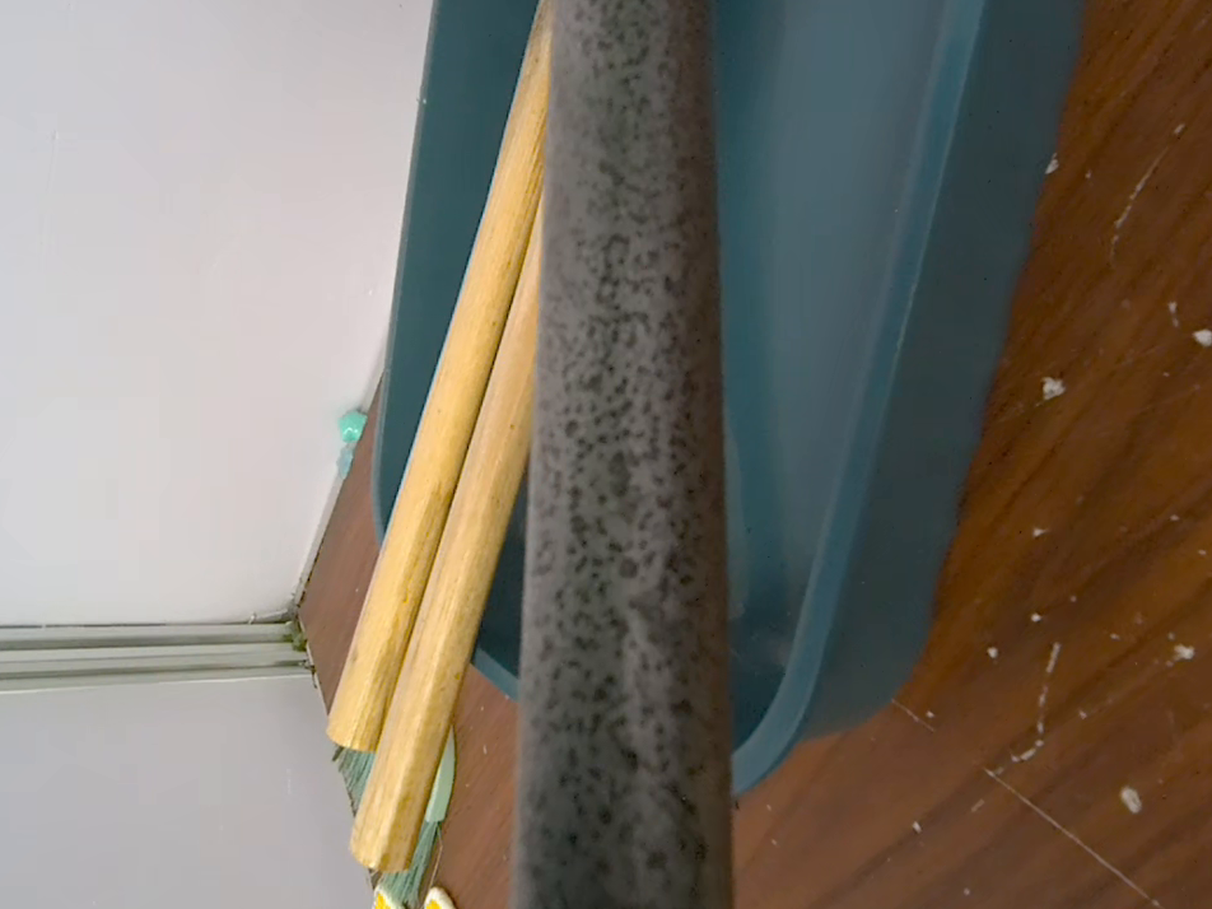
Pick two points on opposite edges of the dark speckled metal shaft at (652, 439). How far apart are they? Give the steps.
Actual span: about 2.0 cm
Opposite edges: (535, 439), (722, 439)
Span in the image = 722 - 535 = 187 px
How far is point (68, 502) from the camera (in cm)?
56.1
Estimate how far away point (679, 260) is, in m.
0.10
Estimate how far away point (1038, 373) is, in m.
0.21
